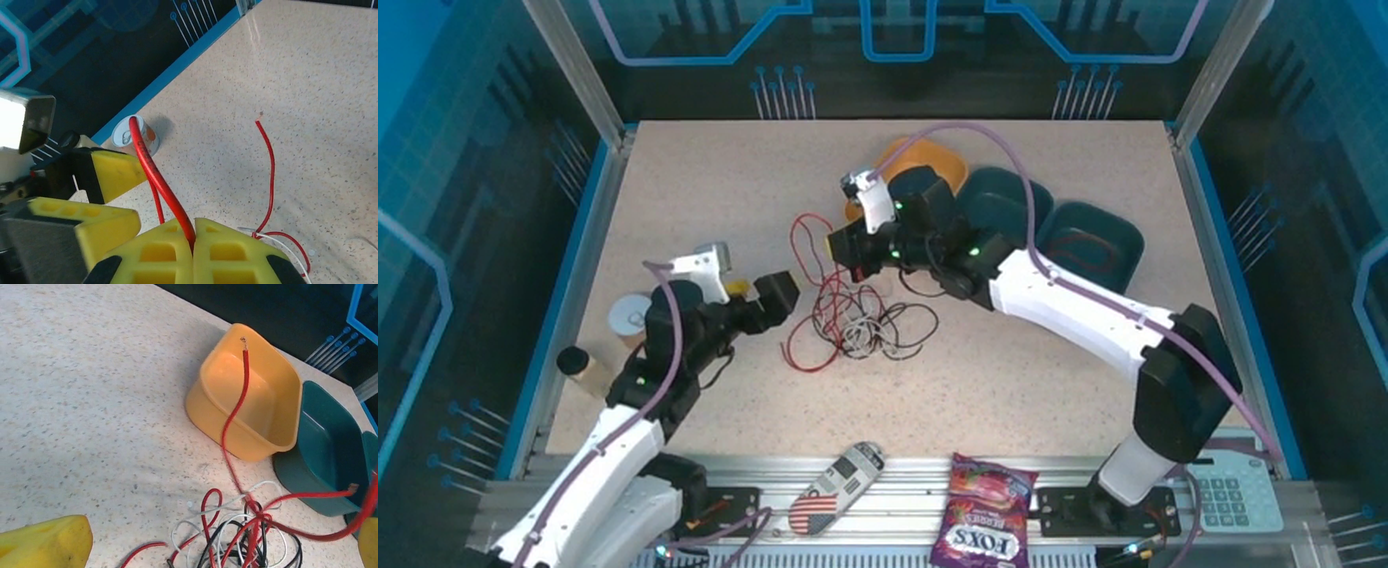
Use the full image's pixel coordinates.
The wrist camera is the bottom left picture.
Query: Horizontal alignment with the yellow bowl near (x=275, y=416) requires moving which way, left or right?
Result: right
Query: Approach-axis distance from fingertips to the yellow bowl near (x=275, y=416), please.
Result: approximately 14.4 inches
